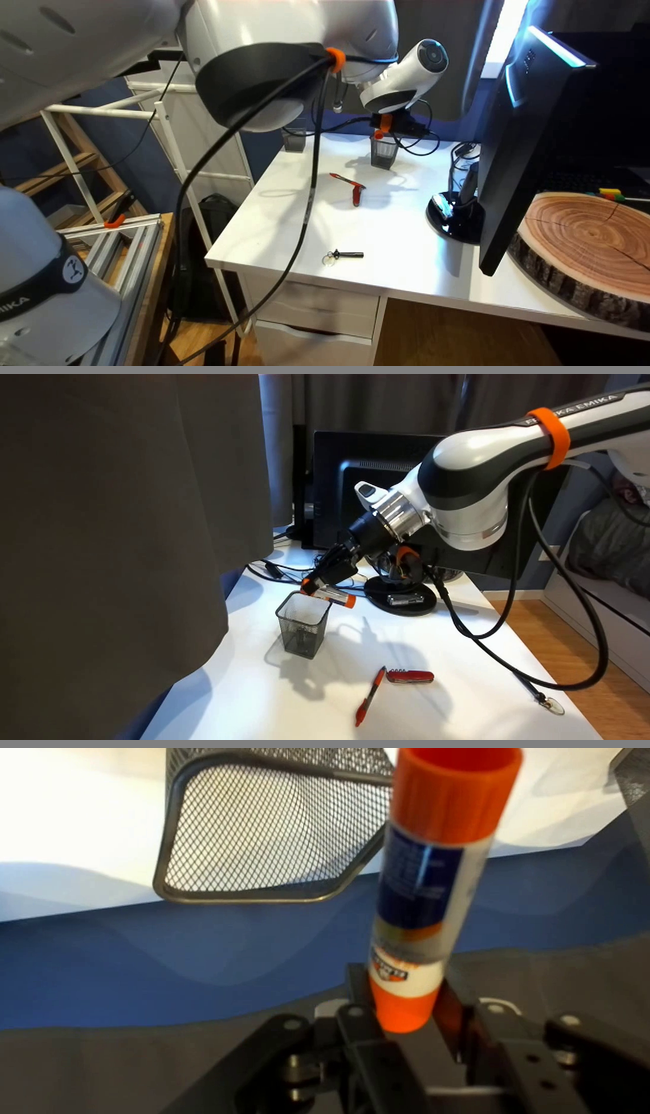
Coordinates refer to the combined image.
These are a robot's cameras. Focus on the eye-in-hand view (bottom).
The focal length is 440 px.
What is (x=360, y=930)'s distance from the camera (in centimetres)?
46.6

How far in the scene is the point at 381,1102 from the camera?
3.22 inches

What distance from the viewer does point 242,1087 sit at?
0.093m

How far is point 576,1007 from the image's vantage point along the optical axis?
0.297 metres

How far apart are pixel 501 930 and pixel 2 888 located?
1.570ft

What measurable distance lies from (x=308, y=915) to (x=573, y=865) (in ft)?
1.074

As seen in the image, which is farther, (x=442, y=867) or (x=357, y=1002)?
(x=357, y=1002)

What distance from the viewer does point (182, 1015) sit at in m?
0.411

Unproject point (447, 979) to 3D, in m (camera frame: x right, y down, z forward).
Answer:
(0.041, 0.017, 0.148)

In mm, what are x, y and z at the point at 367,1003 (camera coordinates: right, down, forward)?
(13, 22, 132)

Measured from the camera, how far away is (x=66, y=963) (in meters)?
0.406

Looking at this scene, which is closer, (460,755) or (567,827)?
(460,755)

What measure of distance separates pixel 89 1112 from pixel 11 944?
0.728 ft

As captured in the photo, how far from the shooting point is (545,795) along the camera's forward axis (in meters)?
0.400

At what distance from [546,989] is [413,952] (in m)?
0.212

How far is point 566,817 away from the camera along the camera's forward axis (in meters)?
0.447

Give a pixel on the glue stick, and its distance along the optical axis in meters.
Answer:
(425, 884), 0.110 meters

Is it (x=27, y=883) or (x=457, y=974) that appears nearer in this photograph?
(x=457, y=974)
